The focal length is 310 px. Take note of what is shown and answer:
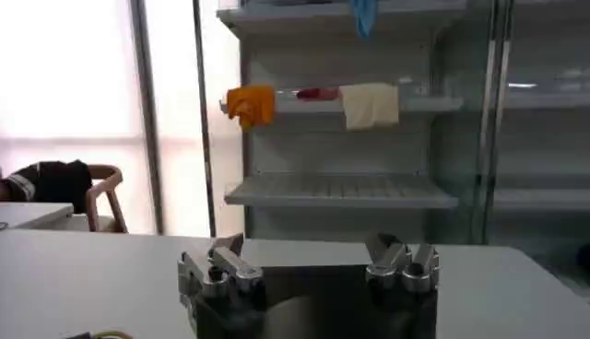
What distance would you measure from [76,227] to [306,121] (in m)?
1.343

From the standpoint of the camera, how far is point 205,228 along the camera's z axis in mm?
1985

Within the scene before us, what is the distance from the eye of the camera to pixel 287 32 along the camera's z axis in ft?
4.317

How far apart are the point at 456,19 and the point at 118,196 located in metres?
2.173

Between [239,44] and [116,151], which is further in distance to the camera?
[116,151]

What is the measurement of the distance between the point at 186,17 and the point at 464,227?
69.58 inches

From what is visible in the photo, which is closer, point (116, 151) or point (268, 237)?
point (268, 237)

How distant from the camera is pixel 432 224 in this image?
1.477 m

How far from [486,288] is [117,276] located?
0.613 m

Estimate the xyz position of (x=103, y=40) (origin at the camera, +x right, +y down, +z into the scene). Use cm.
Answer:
(-119.0, -82.5, 184.3)

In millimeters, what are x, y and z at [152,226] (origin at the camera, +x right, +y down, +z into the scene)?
(-990, 344, 2059)

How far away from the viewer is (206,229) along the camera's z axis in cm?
198.5

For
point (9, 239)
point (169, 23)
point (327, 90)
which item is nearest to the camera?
point (9, 239)

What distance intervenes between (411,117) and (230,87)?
0.997 m

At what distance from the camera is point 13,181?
1583 millimetres

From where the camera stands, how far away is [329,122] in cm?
149.1

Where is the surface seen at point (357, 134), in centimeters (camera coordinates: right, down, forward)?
(28.5, -20.1, 148.8)

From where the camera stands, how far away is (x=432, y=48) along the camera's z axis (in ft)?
4.545

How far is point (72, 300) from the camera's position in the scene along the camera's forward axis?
466 mm

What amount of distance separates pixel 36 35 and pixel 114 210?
4.147 ft

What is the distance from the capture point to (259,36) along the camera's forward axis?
1453mm

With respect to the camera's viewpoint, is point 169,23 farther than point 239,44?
Yes

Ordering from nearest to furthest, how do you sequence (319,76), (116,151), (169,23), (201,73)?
(201,73) < (319,76) < (169,23) < (116,151)
